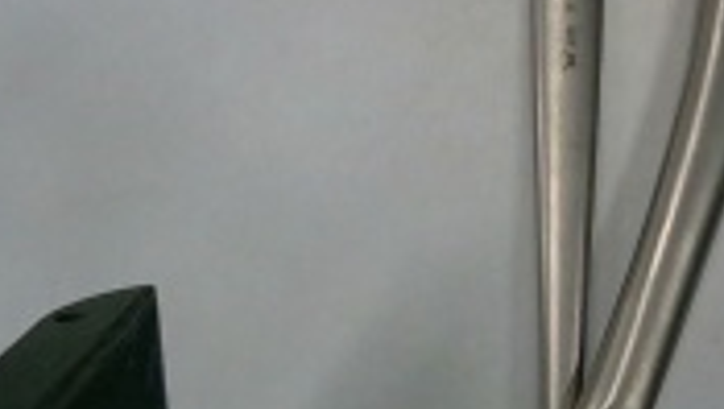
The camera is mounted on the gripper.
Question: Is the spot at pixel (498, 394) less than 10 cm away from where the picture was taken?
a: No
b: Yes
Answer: a: No

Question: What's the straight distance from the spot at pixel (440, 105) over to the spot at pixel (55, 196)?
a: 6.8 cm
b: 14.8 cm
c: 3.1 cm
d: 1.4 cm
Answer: a: 6.8 cm

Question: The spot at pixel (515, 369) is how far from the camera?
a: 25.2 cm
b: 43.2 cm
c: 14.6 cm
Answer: c: 14.6 cm

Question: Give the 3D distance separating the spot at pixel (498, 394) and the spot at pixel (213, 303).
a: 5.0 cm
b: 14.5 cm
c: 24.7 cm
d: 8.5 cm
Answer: a: 5.0 cm

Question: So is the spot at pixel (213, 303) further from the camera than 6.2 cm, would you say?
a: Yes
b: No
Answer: a: Yes

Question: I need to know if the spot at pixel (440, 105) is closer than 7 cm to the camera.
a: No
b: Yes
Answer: a: No

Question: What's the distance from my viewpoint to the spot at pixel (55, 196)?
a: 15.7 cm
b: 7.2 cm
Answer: a: 15.7 cm

